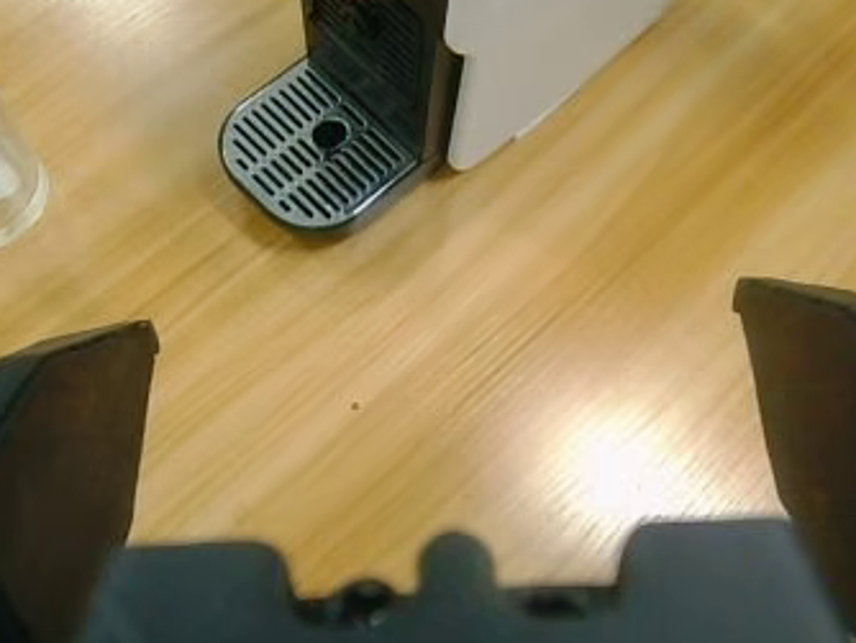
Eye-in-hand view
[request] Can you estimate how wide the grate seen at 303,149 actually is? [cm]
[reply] 8.3 cm.
